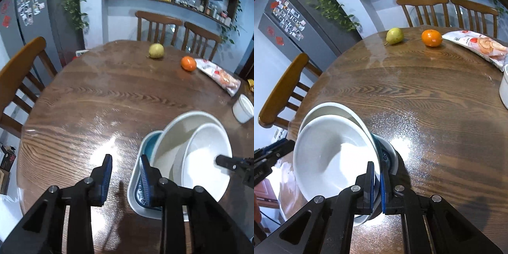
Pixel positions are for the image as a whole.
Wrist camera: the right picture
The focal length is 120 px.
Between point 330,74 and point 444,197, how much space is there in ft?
1.627

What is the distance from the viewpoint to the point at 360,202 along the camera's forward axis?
67 millimetres

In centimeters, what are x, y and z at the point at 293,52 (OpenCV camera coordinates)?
(-106.7, -94.6, 97.9)

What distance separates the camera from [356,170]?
141 millimetres

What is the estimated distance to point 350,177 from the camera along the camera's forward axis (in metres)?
0.144

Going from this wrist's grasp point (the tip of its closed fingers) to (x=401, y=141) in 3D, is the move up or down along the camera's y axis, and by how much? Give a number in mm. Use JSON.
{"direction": "up", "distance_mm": 22}

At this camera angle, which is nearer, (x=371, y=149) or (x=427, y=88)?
(x=371, y=149)

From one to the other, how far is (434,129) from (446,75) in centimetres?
13.0

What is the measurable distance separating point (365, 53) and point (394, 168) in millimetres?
398

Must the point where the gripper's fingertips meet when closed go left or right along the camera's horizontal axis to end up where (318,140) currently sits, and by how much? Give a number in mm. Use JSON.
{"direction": "left", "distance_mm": 75}

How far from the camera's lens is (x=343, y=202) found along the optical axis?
60mm

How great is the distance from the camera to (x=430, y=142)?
167 mm

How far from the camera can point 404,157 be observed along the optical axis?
0.563ft

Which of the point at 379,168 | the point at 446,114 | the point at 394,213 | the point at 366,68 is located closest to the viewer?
the point at 394,213

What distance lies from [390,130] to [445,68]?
0.194m

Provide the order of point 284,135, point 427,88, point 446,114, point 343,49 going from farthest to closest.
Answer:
point 284,135 > point 343,49 > point 427,88 > point 446,114

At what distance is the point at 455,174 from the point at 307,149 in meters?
0.200

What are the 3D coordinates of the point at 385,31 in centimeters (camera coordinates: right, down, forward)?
(2.8, -46.4, 44.8)

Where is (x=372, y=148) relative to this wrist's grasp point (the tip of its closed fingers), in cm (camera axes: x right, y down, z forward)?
(-0.3, -2.6, -2.7)

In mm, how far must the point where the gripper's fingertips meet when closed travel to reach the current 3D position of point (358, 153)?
30

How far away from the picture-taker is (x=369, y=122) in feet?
0.737

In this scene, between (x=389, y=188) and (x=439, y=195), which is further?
(x=439, y=195)

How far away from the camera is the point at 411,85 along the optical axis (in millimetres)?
230

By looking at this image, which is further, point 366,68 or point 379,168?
point 366,68

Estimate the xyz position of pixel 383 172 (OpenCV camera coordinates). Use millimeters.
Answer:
(2, 37, 95)

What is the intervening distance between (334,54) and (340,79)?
35.02 inches

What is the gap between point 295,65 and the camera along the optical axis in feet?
1.423
